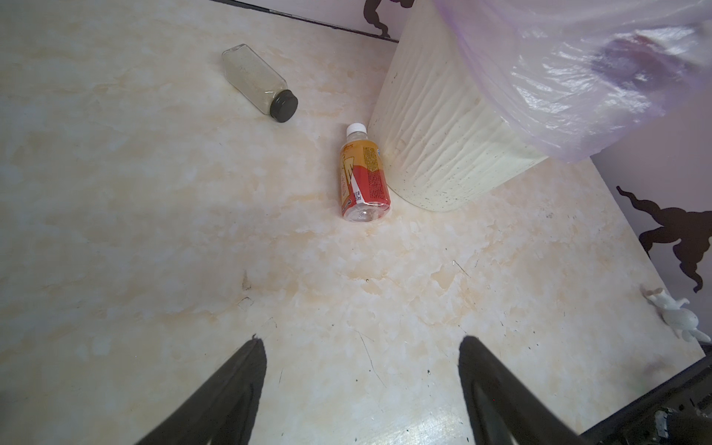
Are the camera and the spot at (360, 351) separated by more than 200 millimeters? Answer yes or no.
Yes
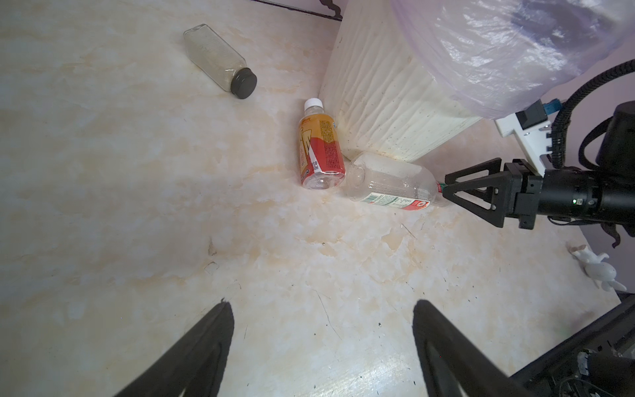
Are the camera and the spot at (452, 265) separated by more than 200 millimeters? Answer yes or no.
Yes
